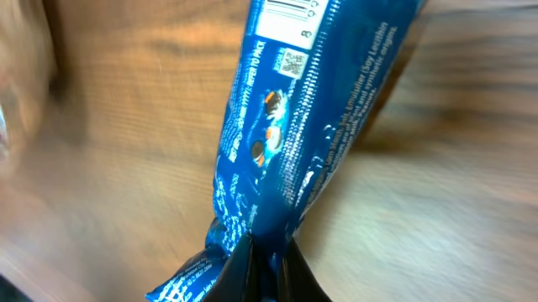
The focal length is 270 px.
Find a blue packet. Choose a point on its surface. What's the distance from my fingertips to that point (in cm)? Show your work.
Where the fingertips would meet: at (265, 249), depth ≈ 9.5 cm
Blue packet: at (322, 44), depth ≈ 6.2 cm
Ahead = object depth - fingertip depth = 6.2 - 9.5 = -3.3 cm
Right of the fingertips ≈ 1.3 cm
Down from the fingertips ≈ -5.9 cm
Total distance = √(ahead² + right² + down²) = √((-3.3)² + 1.3² + (-5.9)²) = 6.9 cm
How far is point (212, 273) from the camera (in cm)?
8.9
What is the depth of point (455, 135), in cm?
9.6
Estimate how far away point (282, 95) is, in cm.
6.8
